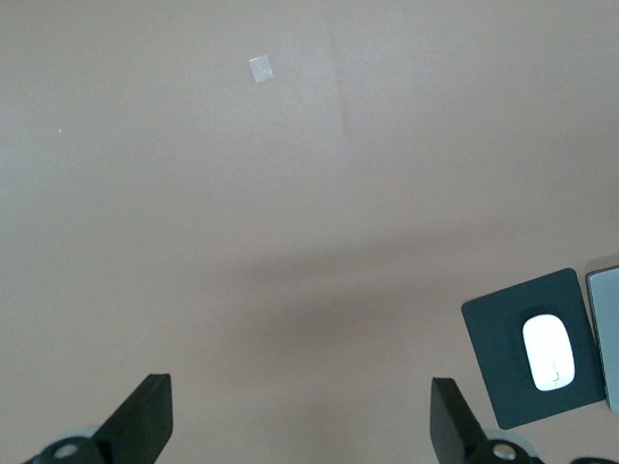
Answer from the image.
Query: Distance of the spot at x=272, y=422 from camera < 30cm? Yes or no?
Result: no
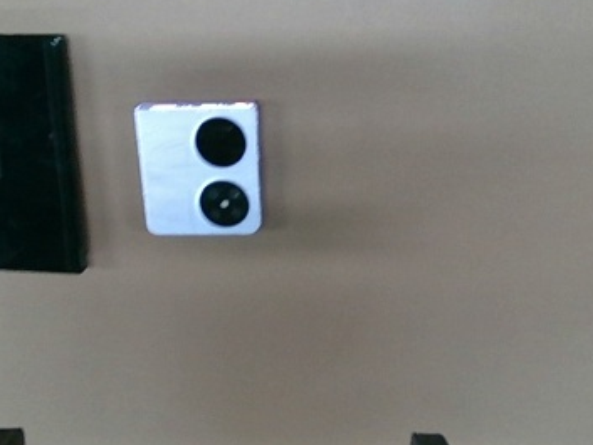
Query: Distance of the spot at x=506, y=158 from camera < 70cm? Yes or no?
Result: yes
